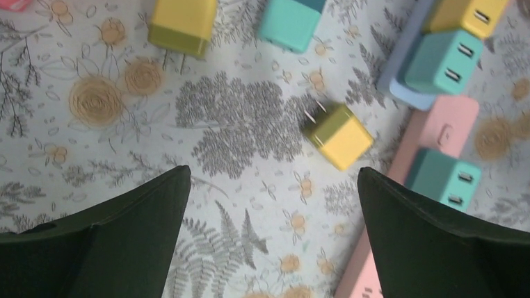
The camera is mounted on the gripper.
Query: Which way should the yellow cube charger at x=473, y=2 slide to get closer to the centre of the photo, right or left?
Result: Left
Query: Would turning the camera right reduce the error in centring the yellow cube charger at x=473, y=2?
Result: Yes
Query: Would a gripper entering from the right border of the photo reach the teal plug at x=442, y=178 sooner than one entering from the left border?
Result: Yes
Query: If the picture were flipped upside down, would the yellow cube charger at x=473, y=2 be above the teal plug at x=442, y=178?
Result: No
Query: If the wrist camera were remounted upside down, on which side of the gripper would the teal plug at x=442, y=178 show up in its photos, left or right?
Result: Left
